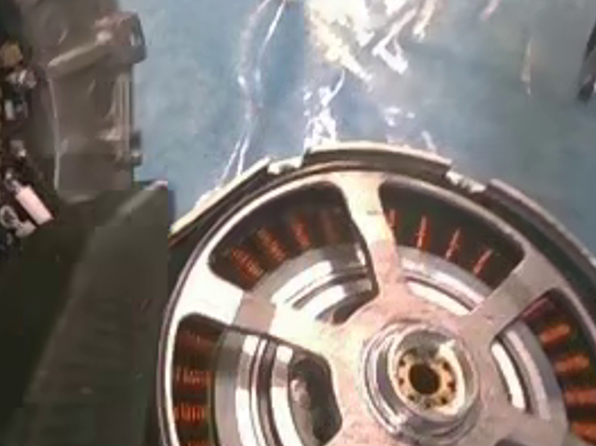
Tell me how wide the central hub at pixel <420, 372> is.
Probably around 1.7 cm.
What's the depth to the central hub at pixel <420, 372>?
It's 14.1 cm away.
